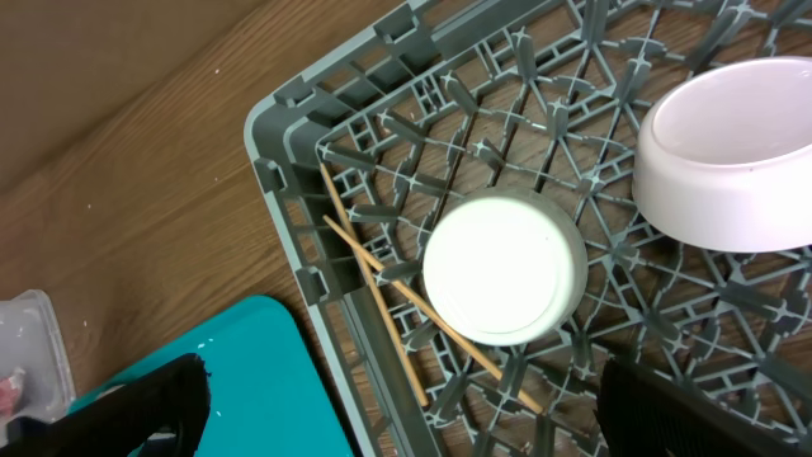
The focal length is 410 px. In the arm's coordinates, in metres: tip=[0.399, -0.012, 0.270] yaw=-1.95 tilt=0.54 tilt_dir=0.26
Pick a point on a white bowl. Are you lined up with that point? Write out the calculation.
White bowl: at (723, 160)
Spot straight below the gripper: (498, 281)
Offset right in the picture ≈ 0.114 m
Offset up in the picture ≈ 0.070 m
Picture right, in the arm's axes = (cos(yaw), sin(yaw)) = (cos(-1.95), sin(-1.95)) = (-0.370, -0.929)
Picture up, in the arm's axes = (-sin(yaw), cos(yaw)) = (0.929, -0.370)
Move = offset right * picture right + offset up * picture up = 0.114 * (-0.370, -0.929) + 0.070 * (0.929, -0.370) = (0.023, -0.132) m
Target = tip + move = (0.399, -0.012) + (0.023, -0.132) = (0.422, -0.144) m
Distance to move = sqrt(0.023^2 + (-0.132)^2) = 0.134 m
Lined up (within 0.02 m)? 0.134 >= 0.02, so no
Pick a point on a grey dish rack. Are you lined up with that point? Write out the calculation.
Grey dish rack: at (486, 93)
Spot straight below the gripper: (498, 281)
Offset right in the picture ≈ -0.024 m
Offset up in the picture ≈ 0.151 m
Picture right, in the arm's axes = (cos(yaw), sin(yaw)) = (cos(-1.95), sin(-1.95)) = (-0.370, -0.929)
Picture up, in the arm's axes = (-sin(yaw), cos(yaw)) = (0.929, -0.370)
Move = offset right * picture right + offset up * picture up = -0.024 * (-0.370, -0.929) + 0.151 * (0.929, -0.370) = (0.149, -0.034) m
Target = tip + move = (0.399, -0.012) + (0.149, -0.034) = (0.548, -0.046) m
Distance to move = sqrt(0.149^2 + (-0.034)^2) = 0.153 m
Lined up (within 0.02 m)? 0.153 >= 0.02, so no
